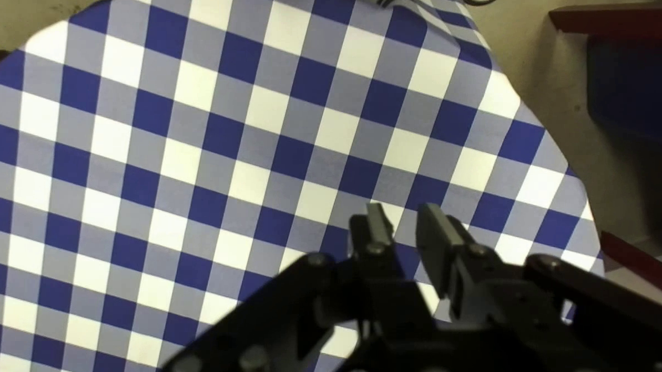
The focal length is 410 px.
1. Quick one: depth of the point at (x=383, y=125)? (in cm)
45.5 centimeters
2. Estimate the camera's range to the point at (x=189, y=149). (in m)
0.460 meters
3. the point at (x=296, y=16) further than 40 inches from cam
no
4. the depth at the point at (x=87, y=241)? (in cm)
48.9 centimeters
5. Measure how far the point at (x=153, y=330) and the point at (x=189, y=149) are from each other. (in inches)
9.6 inches
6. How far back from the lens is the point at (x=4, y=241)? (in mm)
490 millimeters
